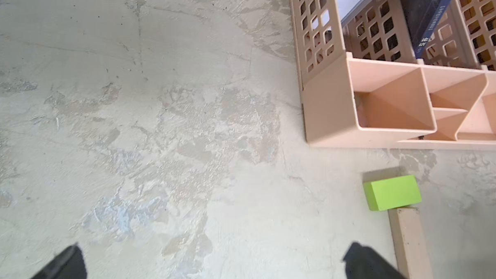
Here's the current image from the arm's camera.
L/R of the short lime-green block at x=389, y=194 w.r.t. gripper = right
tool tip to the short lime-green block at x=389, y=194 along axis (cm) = 17.3
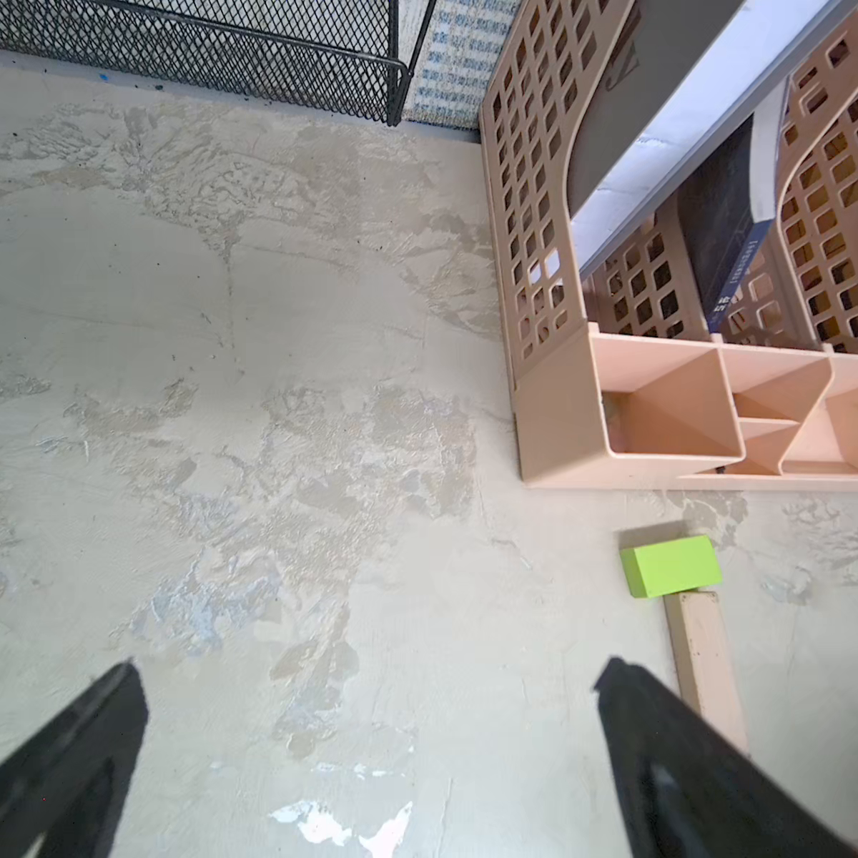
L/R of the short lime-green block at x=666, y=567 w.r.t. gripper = right
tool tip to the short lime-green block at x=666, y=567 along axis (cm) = 17.6
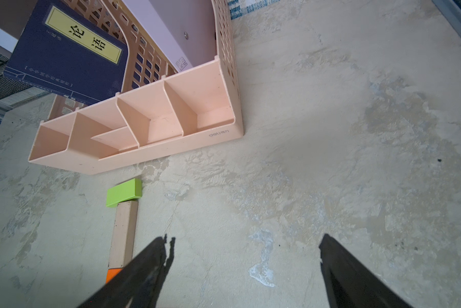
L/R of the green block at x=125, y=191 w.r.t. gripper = left
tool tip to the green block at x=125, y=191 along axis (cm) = 17.2
